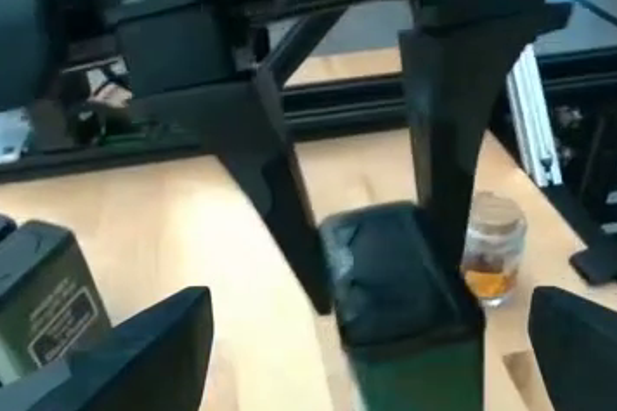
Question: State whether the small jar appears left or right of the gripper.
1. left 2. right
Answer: 2. right

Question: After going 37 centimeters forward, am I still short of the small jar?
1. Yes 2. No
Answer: 2. No

